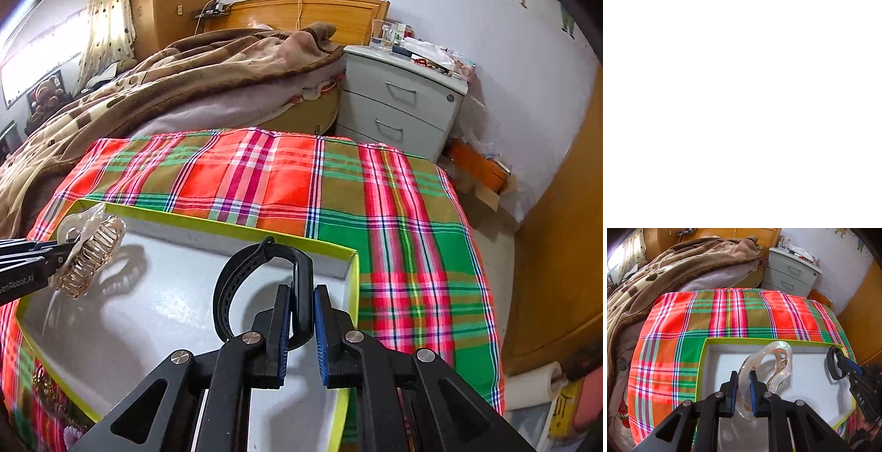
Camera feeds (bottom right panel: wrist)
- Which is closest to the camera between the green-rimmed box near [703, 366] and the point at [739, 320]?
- For the green-rimmed box near [703, 366] versus the point at [739, 320], closer to the camera is the green-rimmed box near [703, 366].
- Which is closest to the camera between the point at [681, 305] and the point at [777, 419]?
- For the point at [681, 305] versus the point at [777, 419], closer to the camera is the point at [777, 419].
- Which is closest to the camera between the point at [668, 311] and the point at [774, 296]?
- For the point at [668, 311] versus the point at [774, 296], closer to the camera is the point at [668, 311].
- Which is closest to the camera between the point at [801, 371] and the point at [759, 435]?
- For the point at [801, 371] versus the point at [759, 435], closer to the camera is the point at [759, 435].
